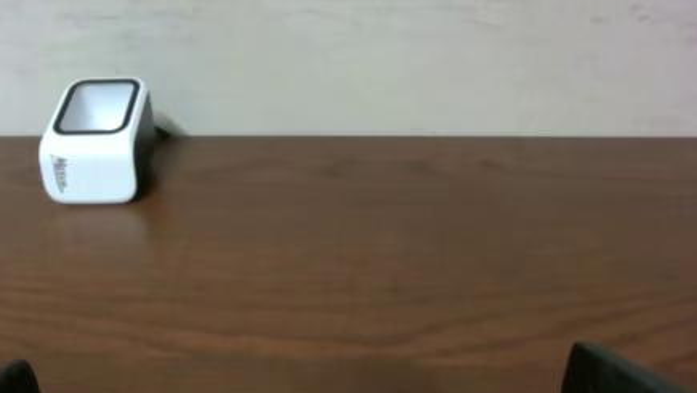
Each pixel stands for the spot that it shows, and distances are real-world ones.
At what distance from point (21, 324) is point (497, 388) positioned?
30.8cm

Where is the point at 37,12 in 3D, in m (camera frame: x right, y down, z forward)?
(-0.337, -0.201, 0.532)

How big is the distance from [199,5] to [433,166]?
0.973 feet

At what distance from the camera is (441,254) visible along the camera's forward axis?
41.8 centimetres

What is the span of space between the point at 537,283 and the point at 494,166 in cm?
19.0

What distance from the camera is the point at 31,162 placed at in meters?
0.539

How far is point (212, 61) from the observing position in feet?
1.853

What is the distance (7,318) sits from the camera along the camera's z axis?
0.333m

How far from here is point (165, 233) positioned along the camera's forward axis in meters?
0.429

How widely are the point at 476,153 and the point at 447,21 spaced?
0.462 ft

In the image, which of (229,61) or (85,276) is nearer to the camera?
(85,276)

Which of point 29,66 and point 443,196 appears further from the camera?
point 29,66

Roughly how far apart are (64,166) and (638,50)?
58.2 centimetres

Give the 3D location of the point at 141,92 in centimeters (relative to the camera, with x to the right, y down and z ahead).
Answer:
(-20.3, -10.3, 49.5)

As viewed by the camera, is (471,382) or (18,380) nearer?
(18,380)

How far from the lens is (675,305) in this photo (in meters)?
0.374

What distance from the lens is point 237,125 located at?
0.603 metres

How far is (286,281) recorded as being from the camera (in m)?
0.380

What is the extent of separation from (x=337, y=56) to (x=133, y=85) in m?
0.216

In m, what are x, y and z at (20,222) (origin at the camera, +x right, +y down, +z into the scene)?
(-0.296, 0.023, 0.437)

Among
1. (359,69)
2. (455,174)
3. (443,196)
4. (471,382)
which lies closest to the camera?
(471,382)

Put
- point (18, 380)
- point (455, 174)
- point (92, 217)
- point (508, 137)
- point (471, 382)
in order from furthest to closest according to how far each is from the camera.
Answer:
point (508, 137) > point (455, 174) > point (92, 217) > point (471, 382) > point (18, 380)

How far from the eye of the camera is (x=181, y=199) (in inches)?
18.83
